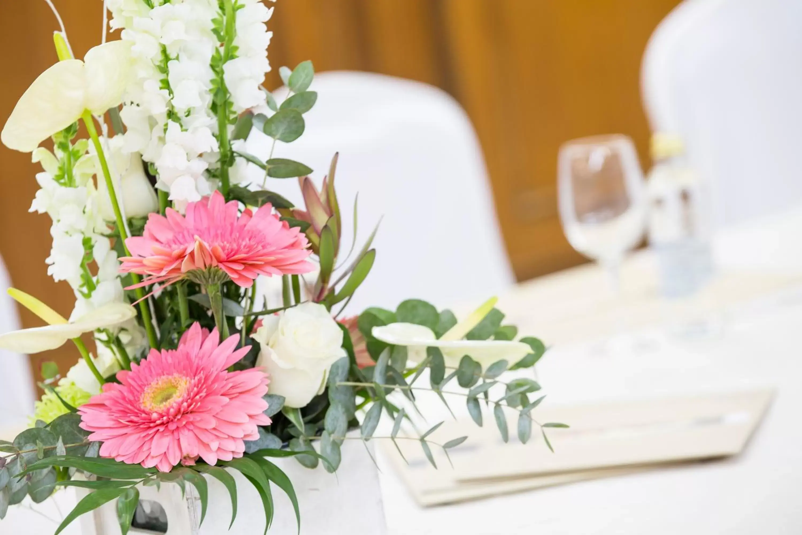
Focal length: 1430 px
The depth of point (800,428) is 39.7 in.
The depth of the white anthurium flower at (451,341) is 31.4 in.
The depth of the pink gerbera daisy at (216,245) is 27.8 in.
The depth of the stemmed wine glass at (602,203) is 53.2 in.
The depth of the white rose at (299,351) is 29.4 in.
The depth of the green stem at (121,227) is 30.0 in.
